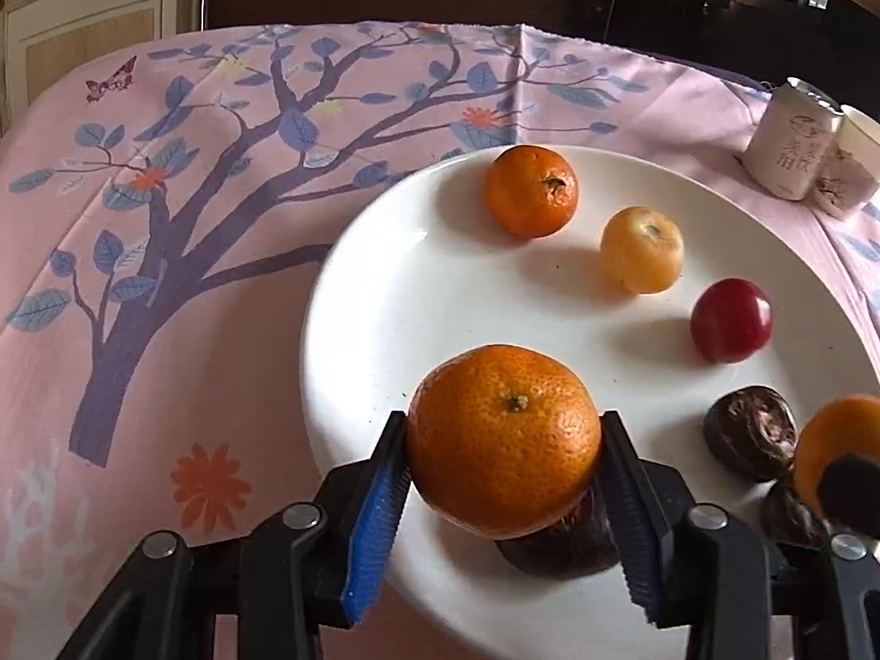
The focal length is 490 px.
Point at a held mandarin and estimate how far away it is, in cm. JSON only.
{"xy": [505, 438], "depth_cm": 9.6}
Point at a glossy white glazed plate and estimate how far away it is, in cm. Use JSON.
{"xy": [366, 291], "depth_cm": 18.3}
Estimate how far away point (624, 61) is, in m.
0.462
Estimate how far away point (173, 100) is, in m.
0.291
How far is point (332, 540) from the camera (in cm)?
7.1
